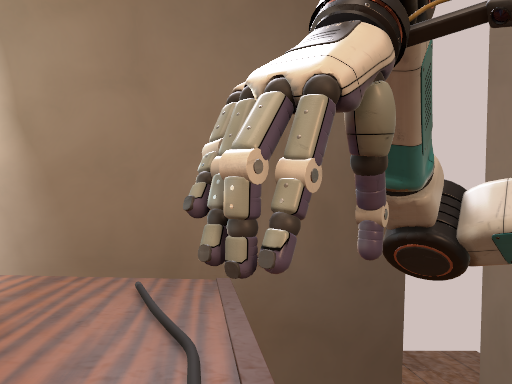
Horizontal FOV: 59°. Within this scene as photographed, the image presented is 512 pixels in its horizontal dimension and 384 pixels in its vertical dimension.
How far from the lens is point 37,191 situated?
203.8 centimetres

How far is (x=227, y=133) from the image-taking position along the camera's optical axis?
0.230 meters

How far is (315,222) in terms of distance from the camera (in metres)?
2.195

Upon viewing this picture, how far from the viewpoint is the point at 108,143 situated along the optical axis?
6.829ft

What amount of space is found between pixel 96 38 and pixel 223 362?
187.5 cm

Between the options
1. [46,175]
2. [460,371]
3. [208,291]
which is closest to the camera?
[208,291]

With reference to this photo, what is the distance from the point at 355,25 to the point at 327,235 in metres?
1.986

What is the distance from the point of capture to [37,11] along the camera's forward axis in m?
2.055

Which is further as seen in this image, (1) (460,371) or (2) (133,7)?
(1) (460,371)

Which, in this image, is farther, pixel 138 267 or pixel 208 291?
pixel 138 267

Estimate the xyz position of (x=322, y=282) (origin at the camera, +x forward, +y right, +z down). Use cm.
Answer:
(219.3, 32.0, 43.5)

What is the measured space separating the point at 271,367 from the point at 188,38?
1.596 metres

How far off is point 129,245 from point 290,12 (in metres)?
1.342

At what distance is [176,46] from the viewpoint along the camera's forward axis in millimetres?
2130

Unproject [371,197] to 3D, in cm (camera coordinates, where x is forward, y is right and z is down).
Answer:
(27.7, 7.0, 0.3)

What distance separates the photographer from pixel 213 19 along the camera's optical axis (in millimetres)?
2155

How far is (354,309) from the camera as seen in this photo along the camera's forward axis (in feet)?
7.250

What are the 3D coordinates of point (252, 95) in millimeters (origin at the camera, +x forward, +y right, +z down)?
(234, -2, -50)

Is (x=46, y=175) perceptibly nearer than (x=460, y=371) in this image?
Yes

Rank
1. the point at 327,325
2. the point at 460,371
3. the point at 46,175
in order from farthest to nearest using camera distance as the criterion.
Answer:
the point at 460,371 > the point at 327,325 > the point at 46,175

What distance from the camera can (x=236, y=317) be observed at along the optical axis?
0.832 meters

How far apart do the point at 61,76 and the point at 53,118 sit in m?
0.194

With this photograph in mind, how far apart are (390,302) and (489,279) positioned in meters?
0.589
